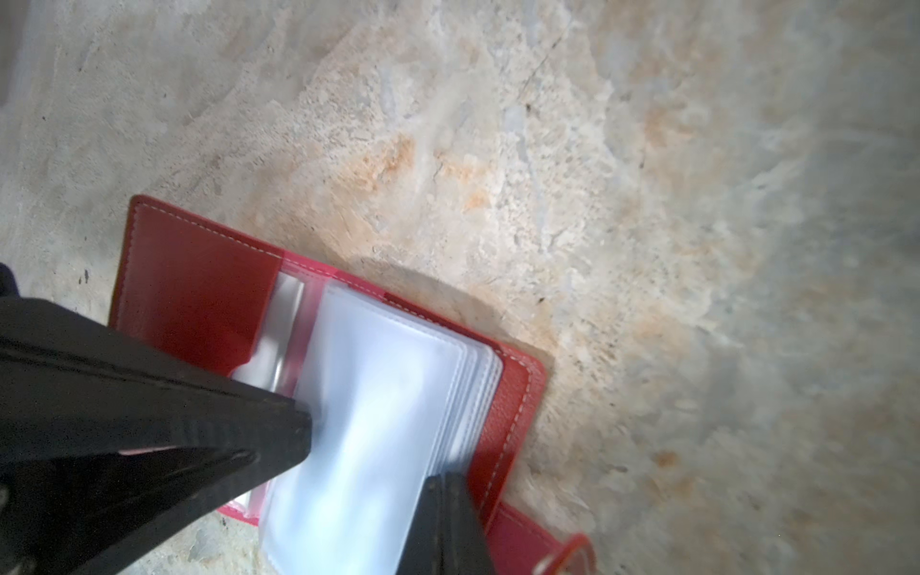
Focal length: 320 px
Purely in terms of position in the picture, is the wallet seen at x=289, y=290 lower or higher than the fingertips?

higher

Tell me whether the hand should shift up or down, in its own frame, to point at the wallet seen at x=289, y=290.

up

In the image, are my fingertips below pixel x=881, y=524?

no

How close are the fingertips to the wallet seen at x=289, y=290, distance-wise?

about 8.6 cm

